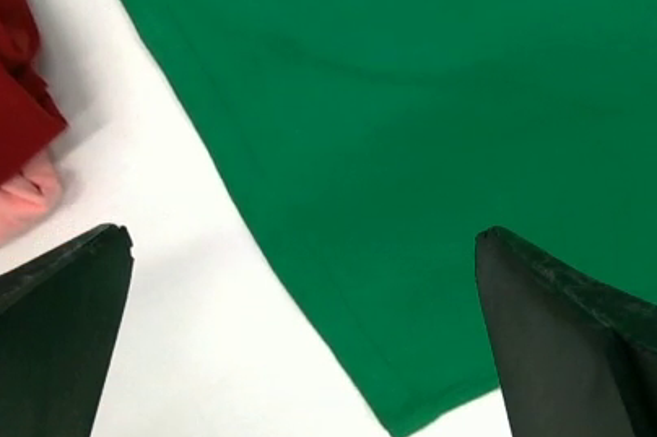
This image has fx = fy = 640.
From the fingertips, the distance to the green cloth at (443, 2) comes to 164 millimeters.
